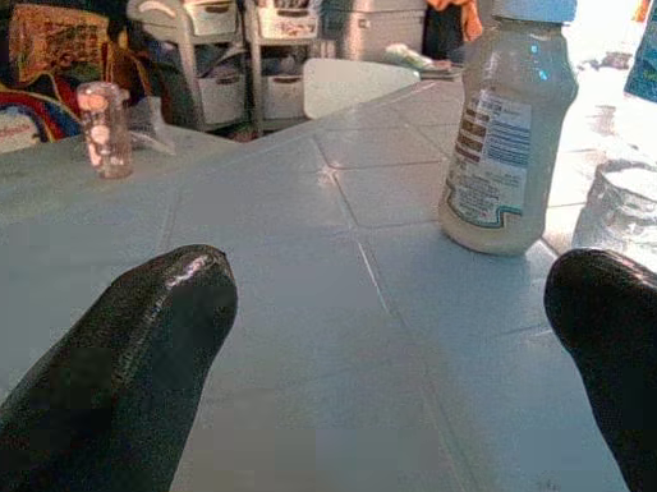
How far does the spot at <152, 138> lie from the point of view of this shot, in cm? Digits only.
121.3
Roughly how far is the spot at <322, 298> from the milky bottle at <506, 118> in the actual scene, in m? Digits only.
0.124
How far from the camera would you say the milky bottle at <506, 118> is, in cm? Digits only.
24.9
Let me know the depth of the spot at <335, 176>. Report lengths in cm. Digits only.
39.1
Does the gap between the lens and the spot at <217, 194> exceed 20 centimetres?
Yes
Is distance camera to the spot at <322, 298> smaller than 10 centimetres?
No
